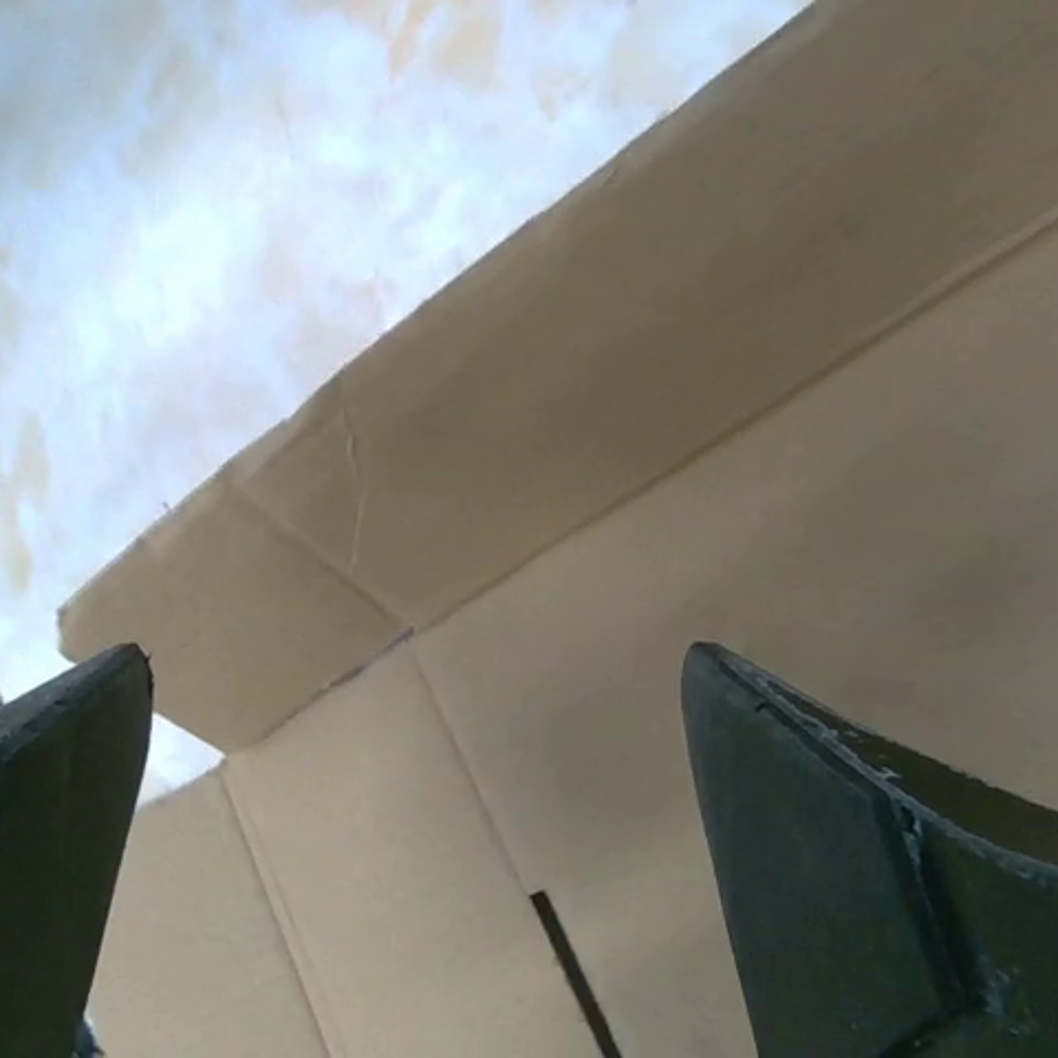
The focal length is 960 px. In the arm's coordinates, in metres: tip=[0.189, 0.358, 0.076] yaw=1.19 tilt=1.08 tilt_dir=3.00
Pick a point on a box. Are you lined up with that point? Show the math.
Box: at (884, 402)
Going straight down, the gripper lands at: (537, 672)
Error right in the image ≈ 0.072 m
Error up in the image ≈ 0.051 m
Image right, in the arm's axes = (cos(yaw), sin(yaw)) = (cos(1.19), sin(1.19)) = (0.372, 0.928)
Image up, in the arm's axes = (-sin(yaw), cos(yaw)) = (-0.928, 0.372)
Move = error right · image right + error up · image up = 0.072 · (0.372, 0.928) + 0.051 · (-0.928, 0.372) = (-0.021, 0.086) m
Goal = tip + move = (0.189, 0.358) + (-0.021, 0.086) = (0.168, 0.444) m
Length of the move = √((-0.021)² + 0.086²) = 0.089 m
Lined up (within 0.02 m)? 0.089 ≥ 0.02, so no
